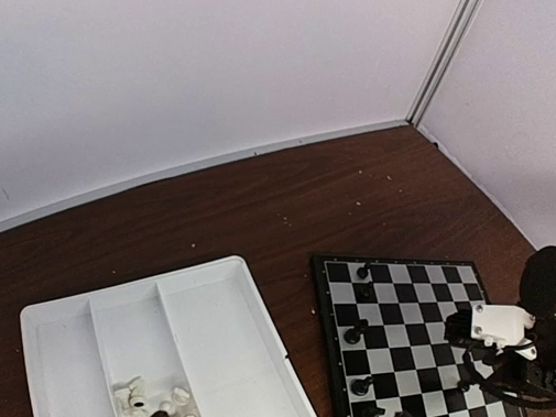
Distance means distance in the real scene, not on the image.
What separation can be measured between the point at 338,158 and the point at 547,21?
1.738ft

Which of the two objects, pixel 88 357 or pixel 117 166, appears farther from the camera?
pixel 117 166

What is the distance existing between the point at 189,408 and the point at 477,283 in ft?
1.492

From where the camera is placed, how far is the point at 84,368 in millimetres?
337

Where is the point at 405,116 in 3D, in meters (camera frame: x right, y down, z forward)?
(0.323, -0.239, 0.888)

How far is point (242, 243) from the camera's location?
1.651 ft

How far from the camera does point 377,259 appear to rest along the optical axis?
20.04 inches

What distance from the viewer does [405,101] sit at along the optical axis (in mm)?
843

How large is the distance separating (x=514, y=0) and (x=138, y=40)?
2.366 feet

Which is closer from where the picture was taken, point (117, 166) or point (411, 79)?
point (117, 166)

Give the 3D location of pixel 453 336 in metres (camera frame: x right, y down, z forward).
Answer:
(0.165, 0.117, 0.306)

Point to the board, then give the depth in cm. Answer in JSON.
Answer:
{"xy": [412, 296], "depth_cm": 47.6}

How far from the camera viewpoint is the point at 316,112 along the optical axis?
70.3 centimetres

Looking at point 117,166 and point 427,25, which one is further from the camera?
point 427,25

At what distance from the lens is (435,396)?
37.8 centimetres

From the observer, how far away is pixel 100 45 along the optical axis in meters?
0.389

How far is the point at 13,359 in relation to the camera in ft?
1.055

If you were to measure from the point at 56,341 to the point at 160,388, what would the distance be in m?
0.133
